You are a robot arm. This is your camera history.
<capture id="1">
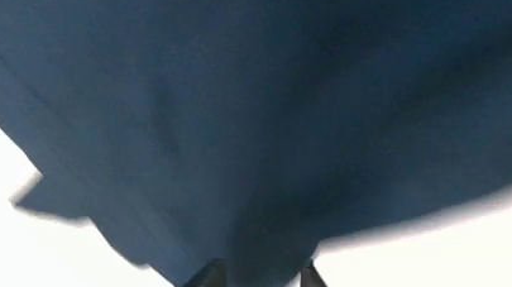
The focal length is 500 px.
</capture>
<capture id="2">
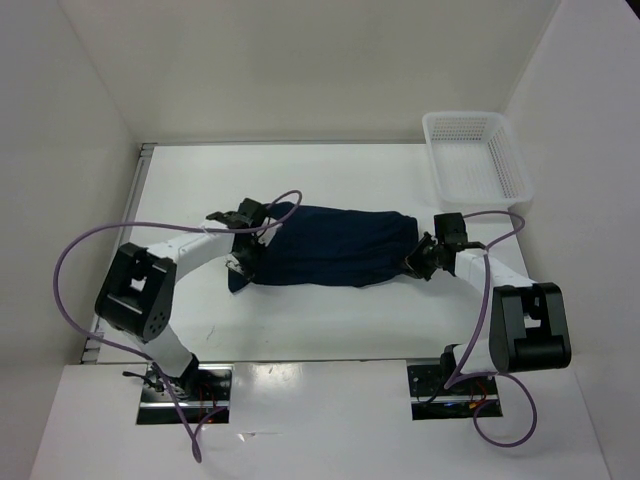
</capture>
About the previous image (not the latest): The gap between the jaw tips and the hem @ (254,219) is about 0.020m.
